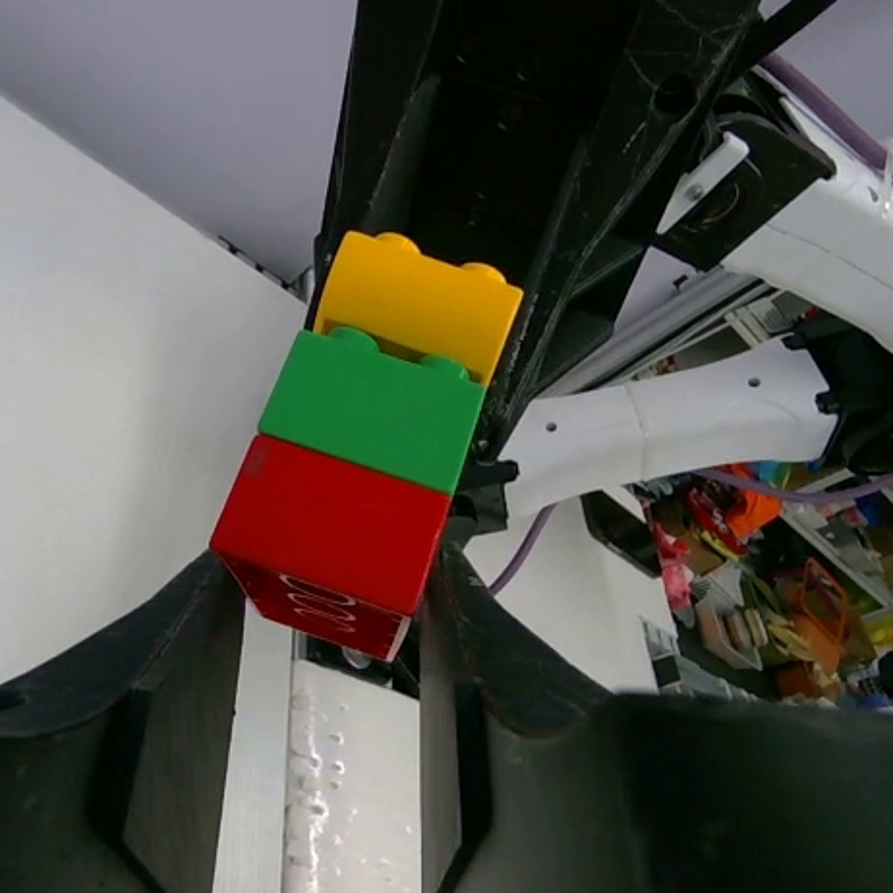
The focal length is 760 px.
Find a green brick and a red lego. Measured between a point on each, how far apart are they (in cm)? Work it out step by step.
Green brick: at (366, 406), depth ≈ 11.5 cm
Red lego: at (327, 540), depth ≈ 10.7 cm
Gap in the image plane ≈ 2.0 cm
Depth gap = 11.5 − 10.7 = 0.8 cm
Distance = √(gap in the image plane² + depth gap²) = √(2.0² + 0.8²) = 2.2 cm
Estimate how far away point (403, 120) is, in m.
0.15
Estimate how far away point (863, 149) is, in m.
0.31
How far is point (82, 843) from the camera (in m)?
0.06
